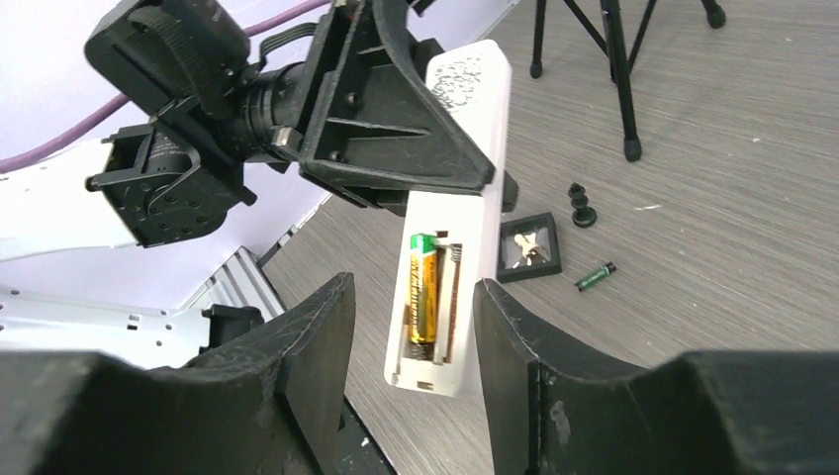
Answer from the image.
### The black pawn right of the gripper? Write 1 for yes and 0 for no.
1

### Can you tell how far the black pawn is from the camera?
Approx. 46.1 cm

